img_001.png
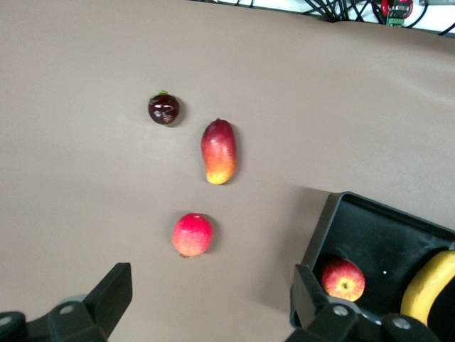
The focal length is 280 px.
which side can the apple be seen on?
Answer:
Right.
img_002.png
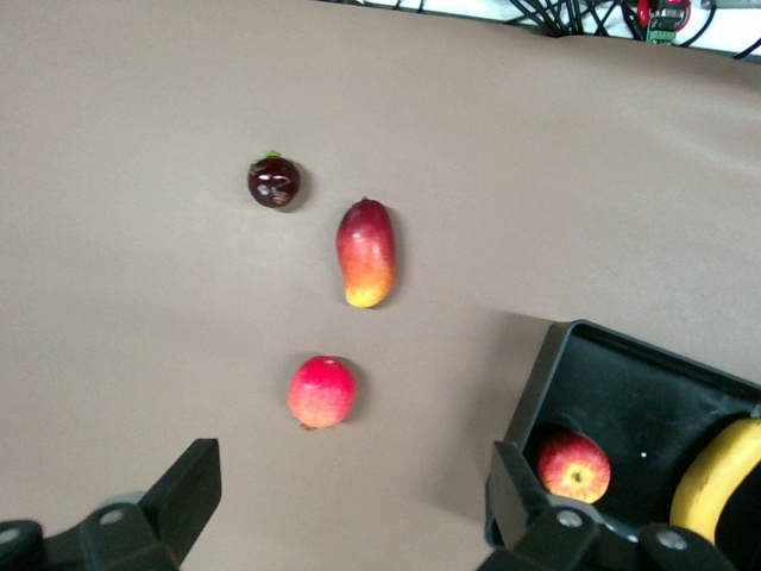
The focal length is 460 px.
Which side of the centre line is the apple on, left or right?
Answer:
Right.
